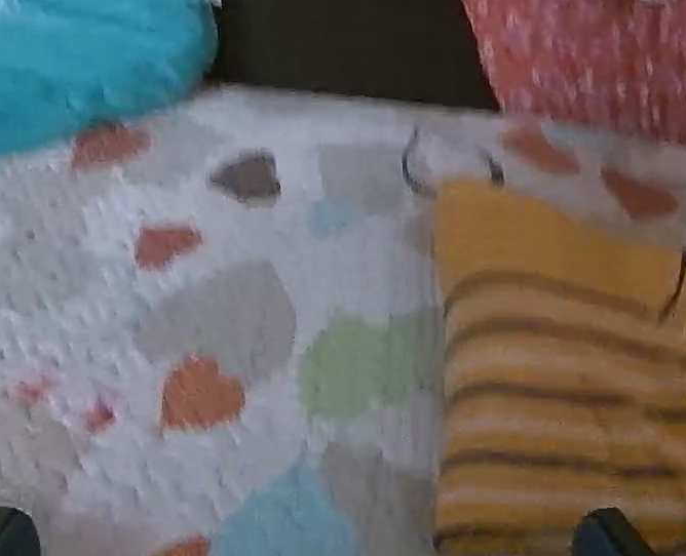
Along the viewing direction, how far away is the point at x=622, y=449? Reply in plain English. Approximately 32.0 centimetres.
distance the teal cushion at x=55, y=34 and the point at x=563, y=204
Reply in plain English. roughly 54.2 centimetres
